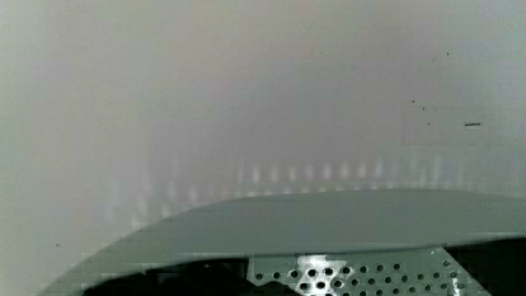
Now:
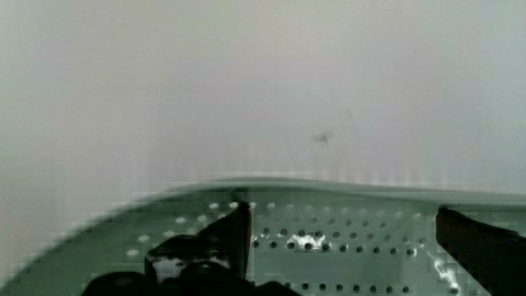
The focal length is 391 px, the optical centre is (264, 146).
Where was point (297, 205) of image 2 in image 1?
out of view
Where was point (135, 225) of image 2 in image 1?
out of view
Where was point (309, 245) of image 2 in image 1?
out of view
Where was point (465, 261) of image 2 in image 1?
on the gripper
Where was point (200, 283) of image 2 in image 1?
on the gripper
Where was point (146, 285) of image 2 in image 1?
on the gripper
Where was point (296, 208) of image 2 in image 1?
out of view
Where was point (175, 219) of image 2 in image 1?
out of view
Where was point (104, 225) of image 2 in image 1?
out of view
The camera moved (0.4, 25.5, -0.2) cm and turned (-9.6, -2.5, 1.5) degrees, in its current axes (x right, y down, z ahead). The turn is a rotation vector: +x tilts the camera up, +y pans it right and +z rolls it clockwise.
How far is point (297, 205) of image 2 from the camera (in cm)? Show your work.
Same point in image 1: out of view, so can't triangulate
Depth ≈ 18.8 cm
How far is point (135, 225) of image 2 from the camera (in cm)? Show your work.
Same point in image 1: out of view, so can't triangulate
Depth ≈ 18.9 cm
